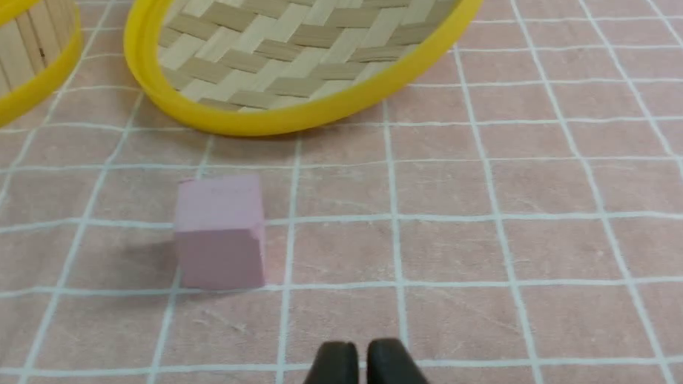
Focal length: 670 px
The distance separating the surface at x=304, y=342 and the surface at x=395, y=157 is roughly 124mm.
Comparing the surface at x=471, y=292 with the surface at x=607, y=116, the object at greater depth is the surface at x=607, y=116.
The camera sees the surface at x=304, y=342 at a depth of 263mm.
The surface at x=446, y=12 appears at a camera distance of 370mm.
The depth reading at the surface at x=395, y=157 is 350mm.
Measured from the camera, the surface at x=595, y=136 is 361mm away.
